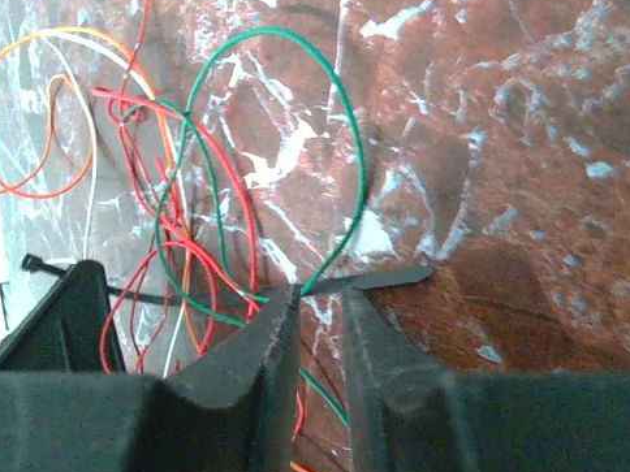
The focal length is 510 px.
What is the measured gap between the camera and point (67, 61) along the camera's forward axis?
31.4 centimetres

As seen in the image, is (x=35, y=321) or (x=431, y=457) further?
(x=35, y=321)

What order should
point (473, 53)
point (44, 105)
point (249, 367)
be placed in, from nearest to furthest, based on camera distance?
1. point (249, 367)
2. point (473, 53)
3. point (44, 105)

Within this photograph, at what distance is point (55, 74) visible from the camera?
337 mm

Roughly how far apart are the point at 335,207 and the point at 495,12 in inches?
2.70

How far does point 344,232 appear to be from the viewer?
150mm

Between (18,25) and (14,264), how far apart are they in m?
0.308

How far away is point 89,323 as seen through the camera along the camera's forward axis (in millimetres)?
245

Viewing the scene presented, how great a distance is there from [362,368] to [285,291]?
2.06 inches

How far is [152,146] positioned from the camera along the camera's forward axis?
0.241m

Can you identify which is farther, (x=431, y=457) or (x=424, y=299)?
(x=424, y=299)

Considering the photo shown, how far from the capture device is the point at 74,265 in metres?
0.253

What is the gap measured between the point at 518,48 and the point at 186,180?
155 millimetres

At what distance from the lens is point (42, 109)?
14.92 inches

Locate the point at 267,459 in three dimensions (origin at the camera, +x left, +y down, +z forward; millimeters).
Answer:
(6, 29, 66)

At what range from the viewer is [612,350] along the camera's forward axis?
97 mm

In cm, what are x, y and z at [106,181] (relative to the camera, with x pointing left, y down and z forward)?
(12.2, -3.2, 30.1)

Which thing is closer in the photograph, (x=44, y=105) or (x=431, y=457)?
(x=431, y=457)

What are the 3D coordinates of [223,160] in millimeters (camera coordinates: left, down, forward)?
(35, -28, 194)

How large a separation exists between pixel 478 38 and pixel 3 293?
29.91 inches

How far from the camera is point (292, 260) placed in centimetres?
17.2

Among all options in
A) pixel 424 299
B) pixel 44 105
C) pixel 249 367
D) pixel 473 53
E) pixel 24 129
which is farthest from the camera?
pixel 24 129
